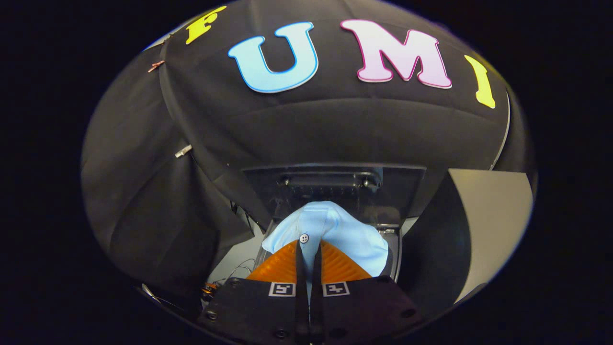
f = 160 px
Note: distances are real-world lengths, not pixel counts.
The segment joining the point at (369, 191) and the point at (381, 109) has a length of 0.361 metres.
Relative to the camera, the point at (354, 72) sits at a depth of 0.370 metres.
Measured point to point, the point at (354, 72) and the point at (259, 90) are 0.342 metres apart.
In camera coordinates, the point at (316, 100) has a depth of 0.475 metres.
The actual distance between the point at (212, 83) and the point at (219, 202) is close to 0.828 metres.
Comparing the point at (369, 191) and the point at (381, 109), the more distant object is the point at (381, 109).
